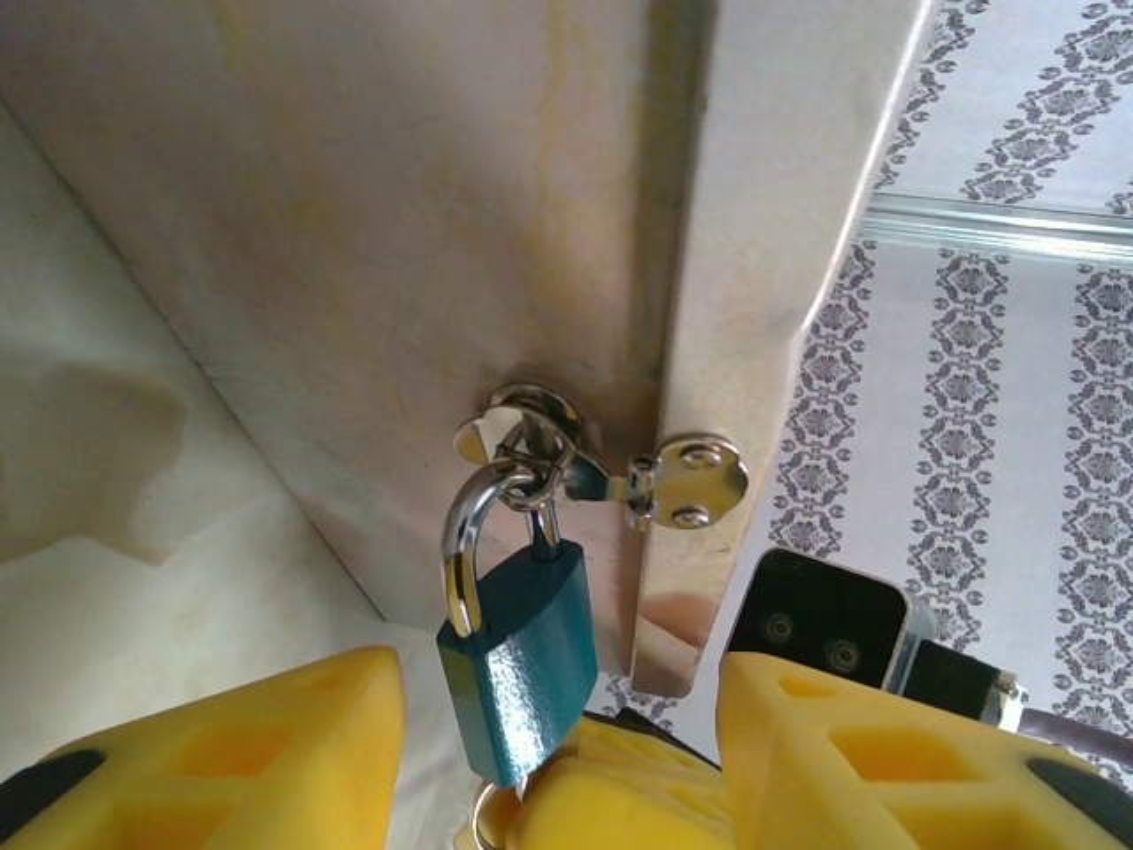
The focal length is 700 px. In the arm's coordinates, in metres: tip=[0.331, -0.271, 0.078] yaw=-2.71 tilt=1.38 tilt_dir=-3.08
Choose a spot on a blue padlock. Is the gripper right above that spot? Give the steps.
Blue padlock: at (519, 664)
Spot straight below the gripper: (557, 684)
Error right in the picture ~ -0.002 m
Error up in the picture ~ 0.008 m
Picture right, in the arm's axes = (cos(yaw), sin(yaw)) = (cos(-2.71), sin(-2.71)) = (-0.908, -0.418)
Picture up, in the arm's axes = (-sin(yaw), cos(yaw)) = (0.418, -0.908)
Move = error right * picture right + error up * picture up = -0.002 * (-0.908, -0.418) + 0.008 * (0.418, -0.908) = (0.005, -0.006) m
Goal = tip + move = (0.331, -0.271) + (0.005, -0.006) = (0.336, -0.277) m
Length of the move = sqrt(0.005**2 + (-0.006)**2) = 0.008 m
Lined up (within 0.02 m)? 0.008 < 0.02, so yes
